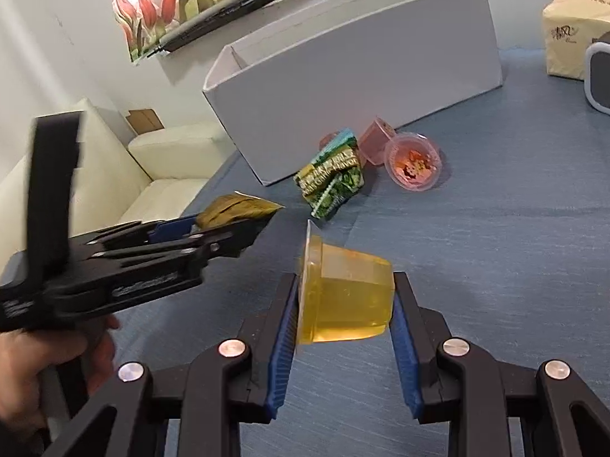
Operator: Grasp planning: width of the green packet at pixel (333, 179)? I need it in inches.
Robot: Somewhere near 2.2 inches.
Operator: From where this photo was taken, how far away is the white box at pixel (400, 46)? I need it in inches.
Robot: It's roughly 11.3 inches from the lens.
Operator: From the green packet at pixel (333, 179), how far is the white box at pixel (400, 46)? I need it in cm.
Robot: Straight line: 13.7 centimeters.
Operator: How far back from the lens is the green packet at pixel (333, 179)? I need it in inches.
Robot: Close to 10.8 inches.
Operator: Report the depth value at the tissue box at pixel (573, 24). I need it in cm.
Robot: It's about 24.5 centimeters away.
